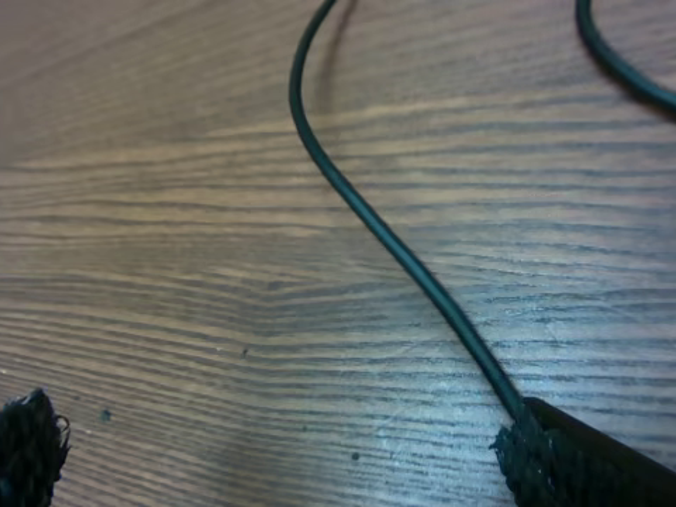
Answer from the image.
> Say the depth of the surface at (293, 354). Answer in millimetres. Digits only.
148
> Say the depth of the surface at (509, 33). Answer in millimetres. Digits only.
174
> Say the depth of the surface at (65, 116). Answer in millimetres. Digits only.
258
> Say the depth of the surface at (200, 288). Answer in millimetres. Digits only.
171
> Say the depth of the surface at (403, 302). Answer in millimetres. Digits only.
144
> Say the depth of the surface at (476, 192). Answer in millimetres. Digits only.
152
